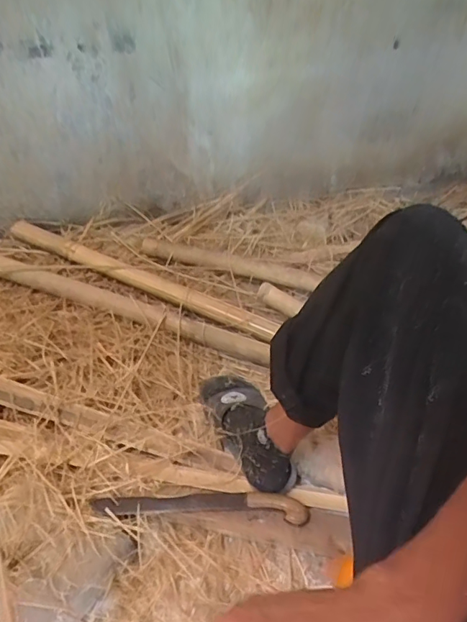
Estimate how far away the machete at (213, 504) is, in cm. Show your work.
Endpoints: (90, 501), (309, 512)
Physical size ≈ 33.6 cm
Size in the image = √((309 - 90)² + (512 - 501)²) = 219 px
Focal length ≈ 480 px
Depth = focal length · physical size / size in the image = 480 · 33.6 / 219 = 73.6 cm
